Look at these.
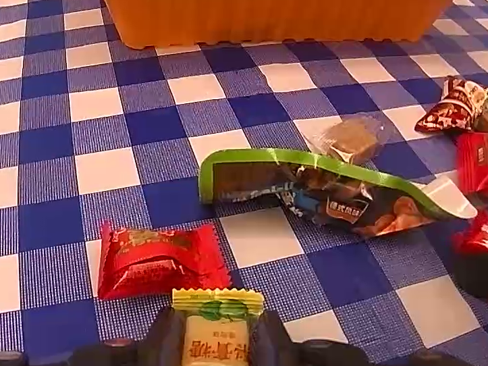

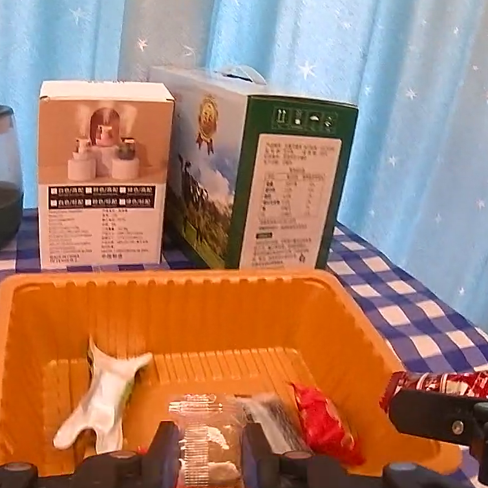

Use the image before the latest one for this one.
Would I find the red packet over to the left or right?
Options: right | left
left

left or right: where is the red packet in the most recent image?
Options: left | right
right

